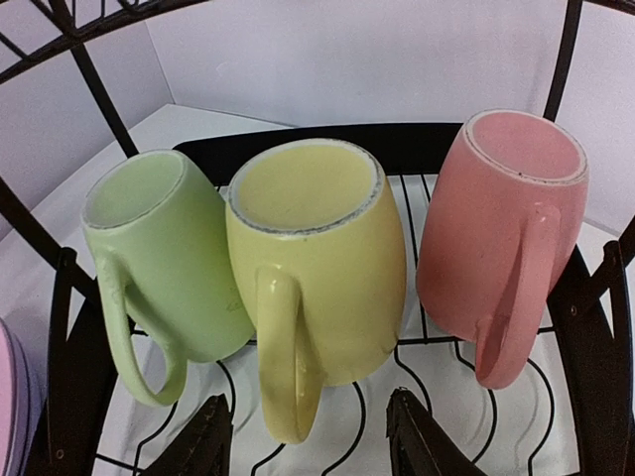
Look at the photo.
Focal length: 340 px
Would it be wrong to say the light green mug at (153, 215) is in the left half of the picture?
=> No.
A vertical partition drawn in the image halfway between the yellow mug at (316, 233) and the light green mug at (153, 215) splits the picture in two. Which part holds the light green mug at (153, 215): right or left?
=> Left.
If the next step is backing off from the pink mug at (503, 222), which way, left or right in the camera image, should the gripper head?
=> Left.
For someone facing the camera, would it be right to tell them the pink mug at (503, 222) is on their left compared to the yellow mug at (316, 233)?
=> Yes.
